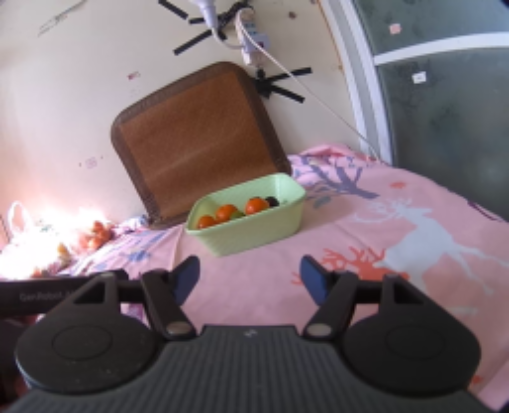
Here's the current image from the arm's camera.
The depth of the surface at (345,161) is 0.56 m.
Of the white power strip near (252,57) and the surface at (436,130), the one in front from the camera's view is the surface at (436,130).
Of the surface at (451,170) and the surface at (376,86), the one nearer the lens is the surface at (451,170).
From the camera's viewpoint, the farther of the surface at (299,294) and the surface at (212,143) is the surface at (212,143).
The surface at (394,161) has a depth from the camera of 0.54 m.
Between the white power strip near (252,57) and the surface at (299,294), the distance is 0.52 m.
